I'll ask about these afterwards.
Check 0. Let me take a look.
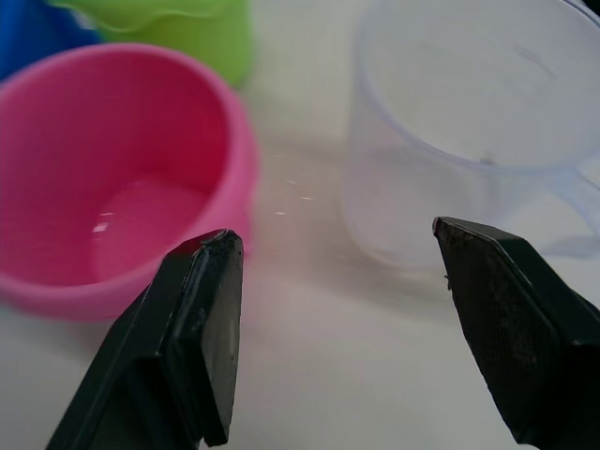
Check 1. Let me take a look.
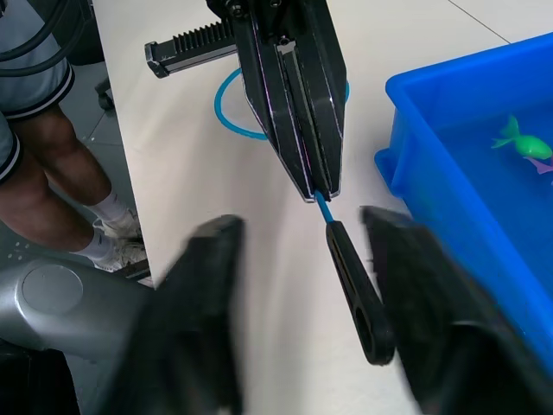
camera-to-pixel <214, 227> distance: 0.079 metres
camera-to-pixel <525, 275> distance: 0.146 metres
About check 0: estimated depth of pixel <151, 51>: 0.159 metres
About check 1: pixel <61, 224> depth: 0.812 metres
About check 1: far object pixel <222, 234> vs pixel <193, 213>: pixel <193, 213>
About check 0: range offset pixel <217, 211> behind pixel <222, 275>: 0.063 metres
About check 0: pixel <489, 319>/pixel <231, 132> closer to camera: pixel <489, 319>
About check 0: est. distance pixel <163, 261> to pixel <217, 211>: 0.066 metres
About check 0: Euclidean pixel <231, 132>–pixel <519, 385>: 0.126 metres
